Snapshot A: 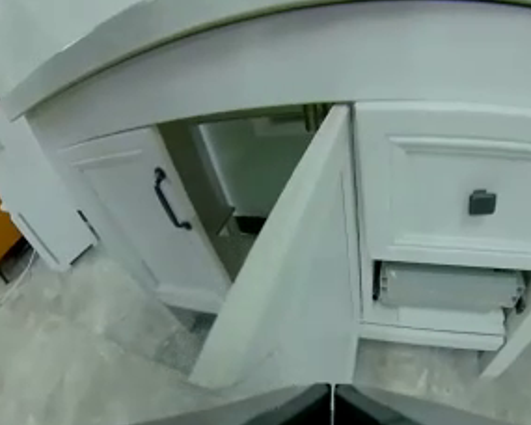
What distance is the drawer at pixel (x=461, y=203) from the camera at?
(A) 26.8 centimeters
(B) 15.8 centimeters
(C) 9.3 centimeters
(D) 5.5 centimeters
(A)
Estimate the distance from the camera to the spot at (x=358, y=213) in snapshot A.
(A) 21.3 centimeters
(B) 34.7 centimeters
(B)
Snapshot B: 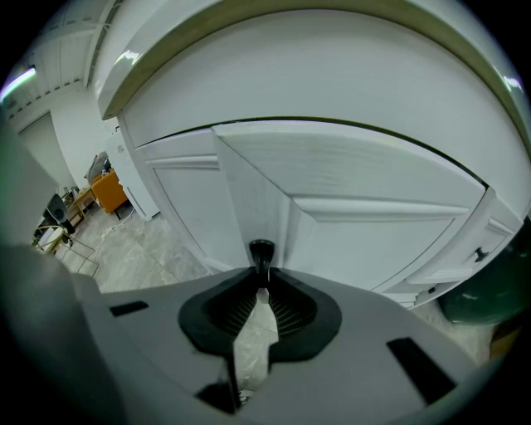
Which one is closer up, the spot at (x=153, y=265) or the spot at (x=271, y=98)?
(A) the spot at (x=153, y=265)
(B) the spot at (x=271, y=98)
(B)
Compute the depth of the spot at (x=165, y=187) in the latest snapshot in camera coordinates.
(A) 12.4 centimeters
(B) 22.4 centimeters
(B)
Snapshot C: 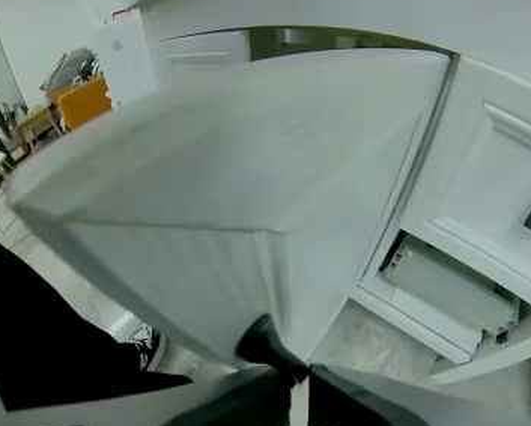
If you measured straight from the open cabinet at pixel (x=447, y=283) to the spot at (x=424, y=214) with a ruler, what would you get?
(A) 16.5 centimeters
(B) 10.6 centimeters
(A)
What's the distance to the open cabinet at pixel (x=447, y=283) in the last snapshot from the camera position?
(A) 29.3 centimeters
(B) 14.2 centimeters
(A)
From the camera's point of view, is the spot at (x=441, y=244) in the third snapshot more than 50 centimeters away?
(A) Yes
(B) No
(B)
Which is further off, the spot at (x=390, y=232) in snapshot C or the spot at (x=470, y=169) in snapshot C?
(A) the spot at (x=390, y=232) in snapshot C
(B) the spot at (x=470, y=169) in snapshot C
(A)
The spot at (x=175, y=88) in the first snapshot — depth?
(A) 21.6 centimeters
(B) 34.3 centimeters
(B)
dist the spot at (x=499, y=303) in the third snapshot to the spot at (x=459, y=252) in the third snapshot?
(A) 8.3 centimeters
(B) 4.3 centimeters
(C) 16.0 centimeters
(C)
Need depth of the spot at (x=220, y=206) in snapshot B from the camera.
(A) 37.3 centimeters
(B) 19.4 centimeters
(B)
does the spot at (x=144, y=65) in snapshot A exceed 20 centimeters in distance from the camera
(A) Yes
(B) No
(A)
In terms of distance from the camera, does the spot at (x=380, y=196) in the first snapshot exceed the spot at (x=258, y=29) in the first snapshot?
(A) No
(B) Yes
(B)
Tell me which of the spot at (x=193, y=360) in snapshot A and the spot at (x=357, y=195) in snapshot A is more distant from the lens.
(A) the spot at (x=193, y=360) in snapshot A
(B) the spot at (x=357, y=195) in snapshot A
(A)
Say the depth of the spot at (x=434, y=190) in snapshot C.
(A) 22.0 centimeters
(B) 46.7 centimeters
(A)
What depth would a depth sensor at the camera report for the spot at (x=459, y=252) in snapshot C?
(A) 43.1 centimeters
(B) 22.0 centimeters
(B)
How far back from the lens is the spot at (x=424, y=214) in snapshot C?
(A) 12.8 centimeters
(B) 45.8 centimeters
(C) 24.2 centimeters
(C)
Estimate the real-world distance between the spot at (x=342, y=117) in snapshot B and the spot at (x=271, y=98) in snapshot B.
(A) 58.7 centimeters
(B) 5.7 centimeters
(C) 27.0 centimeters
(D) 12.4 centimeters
(B)
